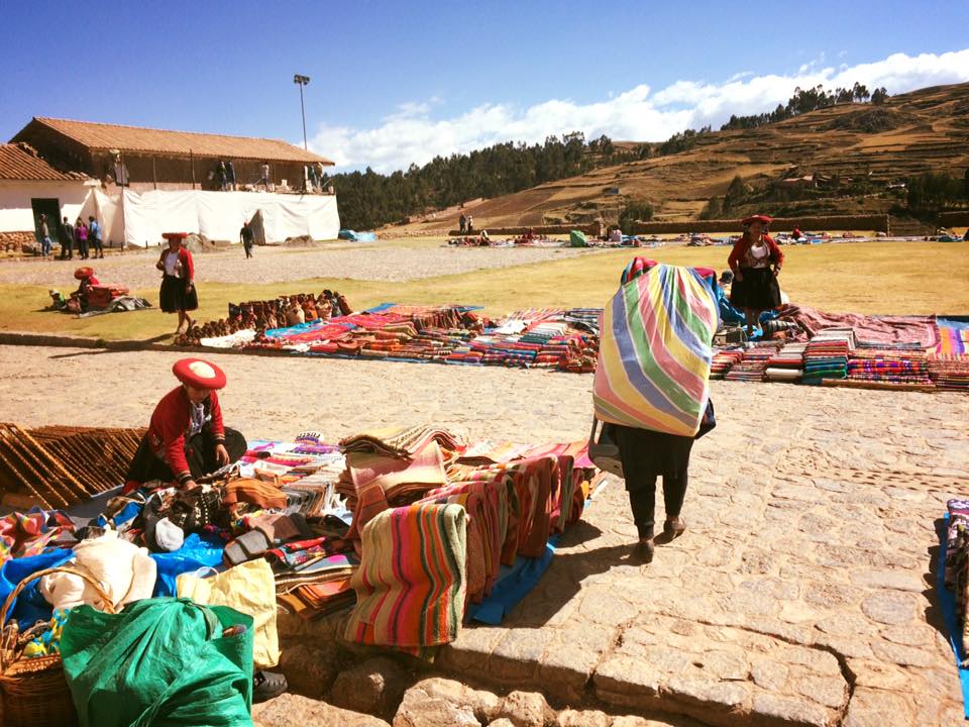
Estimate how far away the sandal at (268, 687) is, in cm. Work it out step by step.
Edges: (253, 686), (287, 686)
Physical size: about 15.6 cm
Size in the image = 287 - 253 = 34 px
Focal length: about 770 px
Distance from the camera = focal length * physical size / size in the image = 770 * 15.6 / 34 = 353.3 cm
